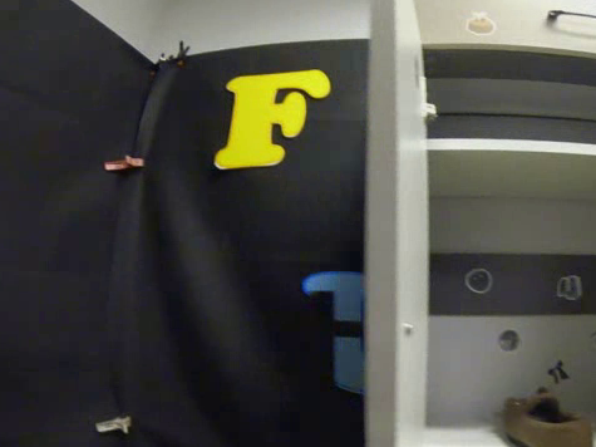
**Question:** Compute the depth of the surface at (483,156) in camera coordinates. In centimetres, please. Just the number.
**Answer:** 46.1

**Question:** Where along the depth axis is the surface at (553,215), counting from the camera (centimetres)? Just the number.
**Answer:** 61.2

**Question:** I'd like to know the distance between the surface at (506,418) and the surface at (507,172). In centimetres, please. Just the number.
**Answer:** 42.1

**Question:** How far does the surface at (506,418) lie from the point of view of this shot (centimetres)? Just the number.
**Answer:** 47.0

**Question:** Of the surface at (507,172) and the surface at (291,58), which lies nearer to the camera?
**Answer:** surface at (507,172)

